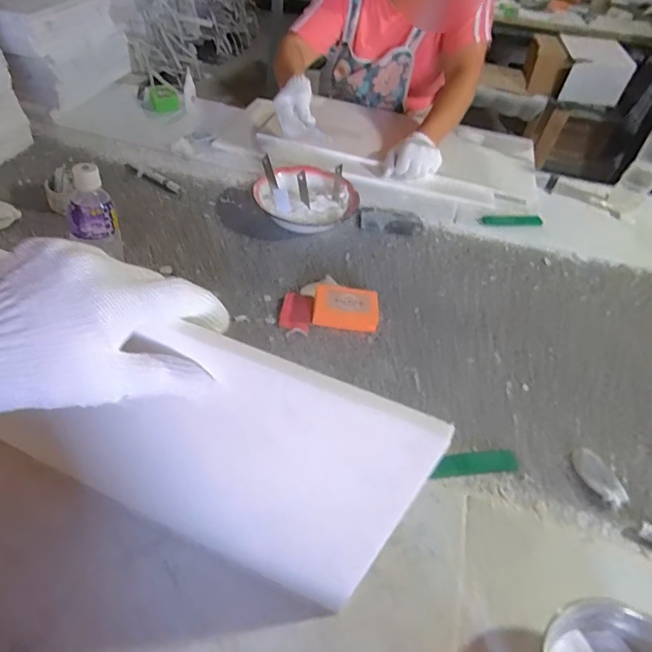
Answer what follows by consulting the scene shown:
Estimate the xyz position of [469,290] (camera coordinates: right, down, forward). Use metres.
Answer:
(0.229, -0.059, 0.828)

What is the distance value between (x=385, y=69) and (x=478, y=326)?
729 mm

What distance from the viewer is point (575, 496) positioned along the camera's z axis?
59.3cm

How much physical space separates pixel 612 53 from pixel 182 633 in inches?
82.97

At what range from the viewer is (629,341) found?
2.638 ft

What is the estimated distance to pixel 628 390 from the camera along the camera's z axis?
73.2 cm

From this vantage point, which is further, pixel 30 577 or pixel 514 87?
pixel 514 87

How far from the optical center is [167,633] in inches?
16.18

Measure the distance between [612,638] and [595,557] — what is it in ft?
0.289

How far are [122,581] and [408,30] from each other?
119.5 centimetres

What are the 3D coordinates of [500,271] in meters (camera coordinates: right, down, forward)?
(0.292, -0.095, 0.871)

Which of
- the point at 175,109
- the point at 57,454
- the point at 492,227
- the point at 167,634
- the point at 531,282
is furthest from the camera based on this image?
the point at 175,109

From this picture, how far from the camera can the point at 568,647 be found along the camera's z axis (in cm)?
46.0

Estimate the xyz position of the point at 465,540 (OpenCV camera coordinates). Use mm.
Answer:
(138, 218, 521)

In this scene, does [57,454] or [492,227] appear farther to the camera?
[492,227]

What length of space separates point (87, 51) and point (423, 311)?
0.969m

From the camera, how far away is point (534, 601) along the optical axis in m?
0.490

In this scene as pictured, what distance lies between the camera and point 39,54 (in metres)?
0.940

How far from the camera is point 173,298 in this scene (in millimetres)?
253

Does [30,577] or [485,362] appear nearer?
[30,577]

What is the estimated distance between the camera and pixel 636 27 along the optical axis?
231.0cm

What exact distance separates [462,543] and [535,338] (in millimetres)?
369

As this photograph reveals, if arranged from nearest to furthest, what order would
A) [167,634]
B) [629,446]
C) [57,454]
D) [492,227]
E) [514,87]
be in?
[167,634], [57,454], [629,446], [492,227], [514,87]
